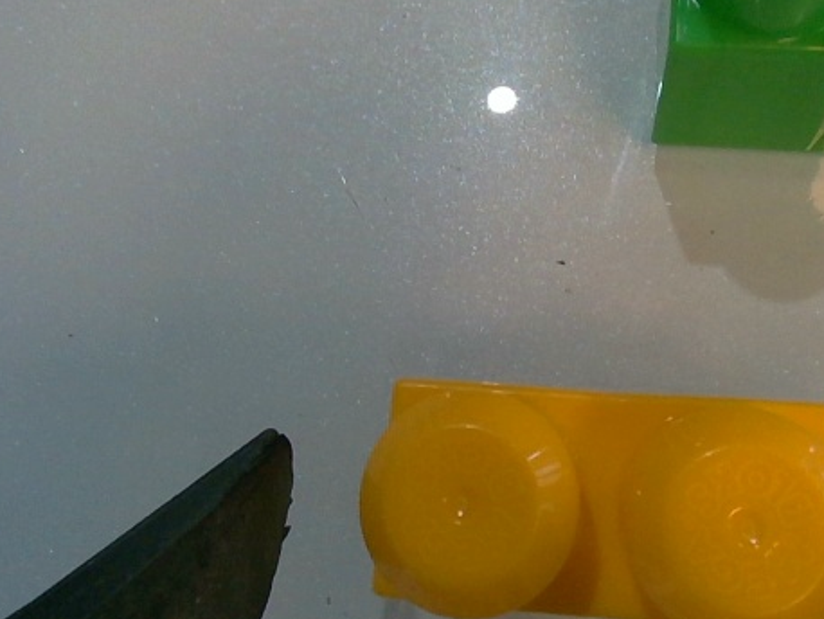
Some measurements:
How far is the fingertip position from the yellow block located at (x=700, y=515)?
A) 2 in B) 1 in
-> B)
